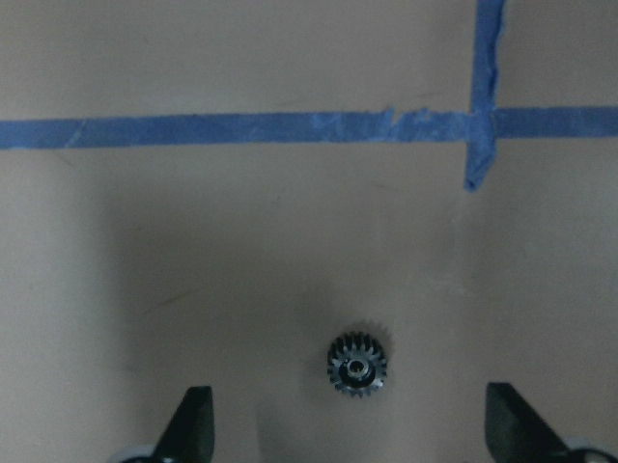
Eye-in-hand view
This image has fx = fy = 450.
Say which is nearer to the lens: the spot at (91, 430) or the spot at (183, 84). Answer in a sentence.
Between the spot at (91, 430) and the spot at (183, 84), the one closer to the camera is the spot at (183, 84).

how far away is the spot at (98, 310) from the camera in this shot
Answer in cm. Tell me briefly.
The spot at (98, 310) is at a depth of 17.0 cm.

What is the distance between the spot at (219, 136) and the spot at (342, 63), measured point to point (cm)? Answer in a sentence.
distance from the spot at (219, 136) to the spot at (342, 63) is roughly 4.8 cm

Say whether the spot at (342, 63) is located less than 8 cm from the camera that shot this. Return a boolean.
False

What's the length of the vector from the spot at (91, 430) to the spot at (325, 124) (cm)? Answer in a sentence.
A straight line from the spot at (91, 430) to the spot at (325, 124) would be 15.5 cm long.

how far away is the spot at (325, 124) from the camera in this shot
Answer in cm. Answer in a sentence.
Measured from the camera, the spot at (325, 124) is 15.0 cm away.

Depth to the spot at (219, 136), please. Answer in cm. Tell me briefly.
The depth at the spot at (219, 136) is 15.2 cm.

